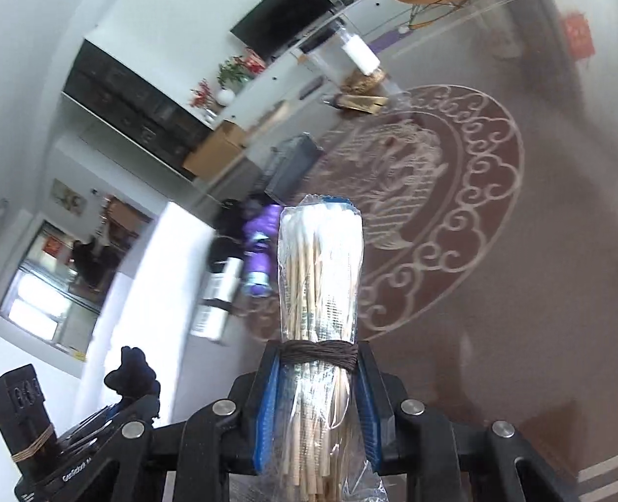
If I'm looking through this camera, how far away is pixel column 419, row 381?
Roughly 15.8 cm.

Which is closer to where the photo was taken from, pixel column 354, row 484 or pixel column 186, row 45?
Pixel column 354, row 484, by the look of it.

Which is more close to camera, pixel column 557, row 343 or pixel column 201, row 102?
The nearer one is pixel column 557, row 343.

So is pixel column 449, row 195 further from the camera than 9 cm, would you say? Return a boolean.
True

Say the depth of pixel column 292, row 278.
11.9 cm, roughly.

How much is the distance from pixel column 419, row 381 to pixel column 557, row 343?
That's roughly 8.4 cm.

